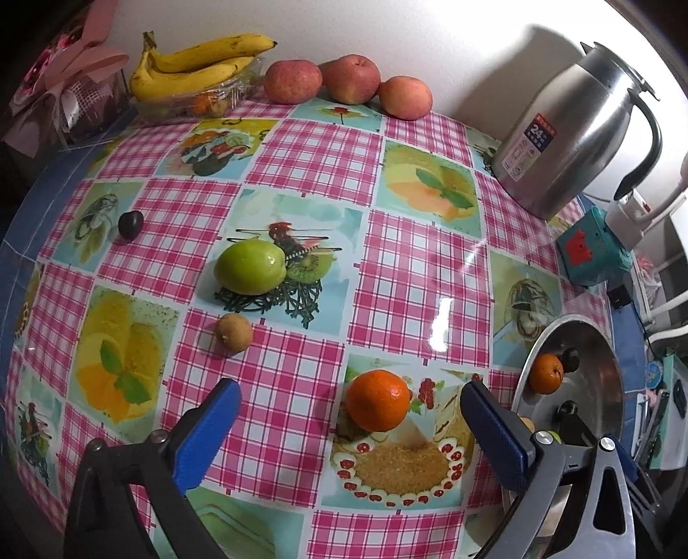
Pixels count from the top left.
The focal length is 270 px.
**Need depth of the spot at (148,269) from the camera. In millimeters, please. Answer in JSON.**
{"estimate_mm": 177}

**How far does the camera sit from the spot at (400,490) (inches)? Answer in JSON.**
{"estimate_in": 6.0}

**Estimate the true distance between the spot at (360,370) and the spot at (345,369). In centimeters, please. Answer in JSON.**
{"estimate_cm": 1.0}

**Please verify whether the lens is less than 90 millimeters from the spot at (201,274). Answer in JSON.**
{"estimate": false}

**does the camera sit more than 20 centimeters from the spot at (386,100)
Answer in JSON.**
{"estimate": true}

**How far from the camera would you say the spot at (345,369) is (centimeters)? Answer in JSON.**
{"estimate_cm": 17.9}

